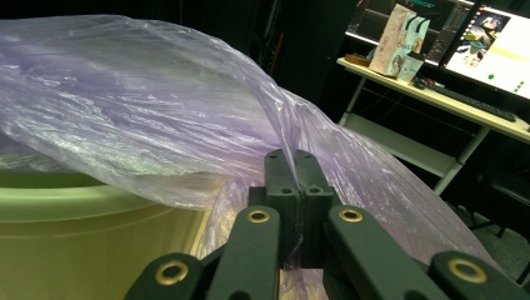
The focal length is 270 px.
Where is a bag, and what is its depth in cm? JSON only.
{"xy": [405, 28], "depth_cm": 125.4}
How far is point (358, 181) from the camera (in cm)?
14.3
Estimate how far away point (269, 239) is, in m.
0.061
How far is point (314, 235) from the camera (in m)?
0.079
